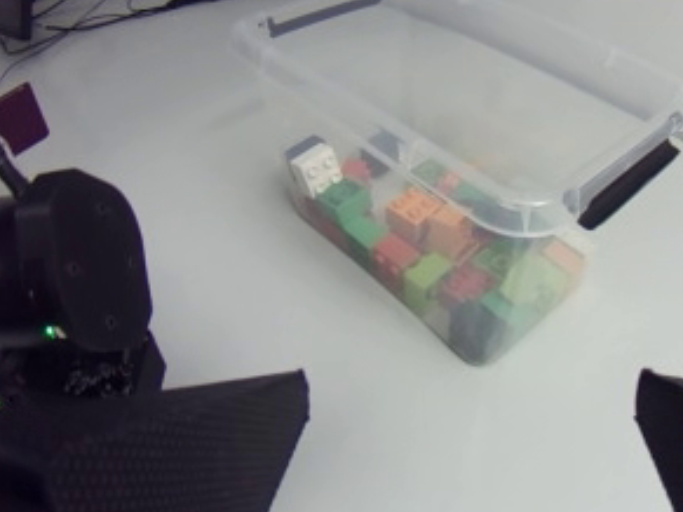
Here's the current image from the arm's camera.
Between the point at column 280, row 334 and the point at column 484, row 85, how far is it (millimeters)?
Approx. 254 mm
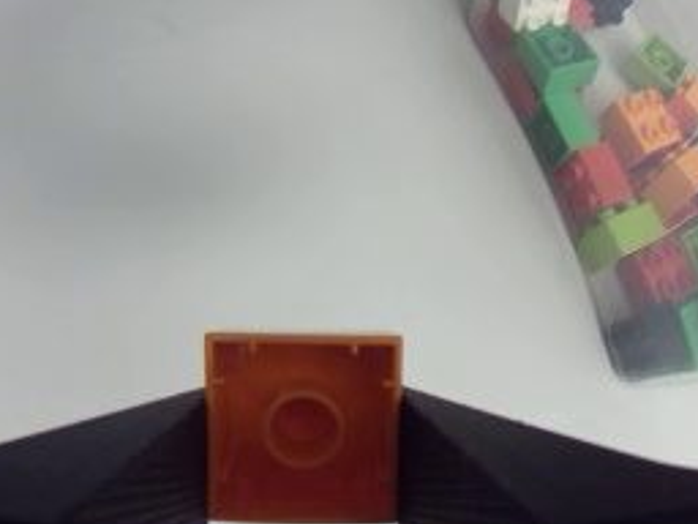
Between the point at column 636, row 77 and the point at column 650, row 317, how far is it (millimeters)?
Approx. 104 mm
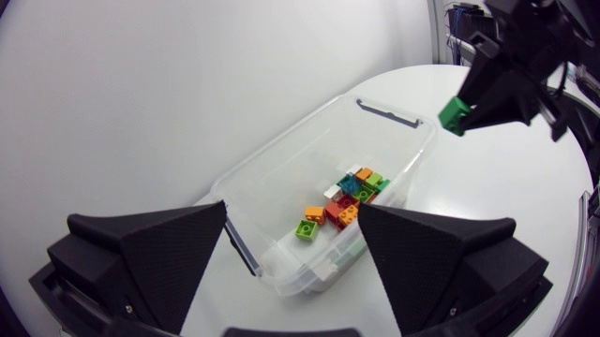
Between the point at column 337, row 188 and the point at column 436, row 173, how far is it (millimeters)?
Approx. 220 mm
